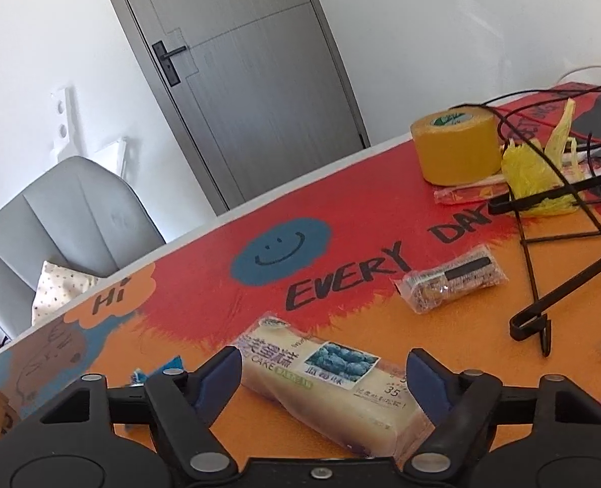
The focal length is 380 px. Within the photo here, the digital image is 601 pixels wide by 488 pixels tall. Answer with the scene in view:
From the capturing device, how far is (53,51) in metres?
1.330

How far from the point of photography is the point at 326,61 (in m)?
1.683

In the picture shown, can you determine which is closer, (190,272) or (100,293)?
(190,272)

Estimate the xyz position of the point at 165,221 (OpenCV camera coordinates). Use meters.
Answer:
(-0.697, -0.123, 1.861)

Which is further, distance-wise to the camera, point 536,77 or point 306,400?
point 536,77

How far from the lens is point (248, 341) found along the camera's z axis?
7.97 inches

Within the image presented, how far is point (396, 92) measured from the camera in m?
1.291

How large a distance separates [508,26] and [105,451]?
83.5cm

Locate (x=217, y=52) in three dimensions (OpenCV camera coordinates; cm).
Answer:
(-39.3, -88.7, 155.2)

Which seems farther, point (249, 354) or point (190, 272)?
point (190, 272)

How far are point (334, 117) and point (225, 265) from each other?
1636mm

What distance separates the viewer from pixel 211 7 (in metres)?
1.447

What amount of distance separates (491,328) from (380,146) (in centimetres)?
31.5

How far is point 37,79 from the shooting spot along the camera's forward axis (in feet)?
4.481

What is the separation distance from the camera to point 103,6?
130.9 centimetres

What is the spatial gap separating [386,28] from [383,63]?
0.180m

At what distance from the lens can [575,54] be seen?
0.451 meters
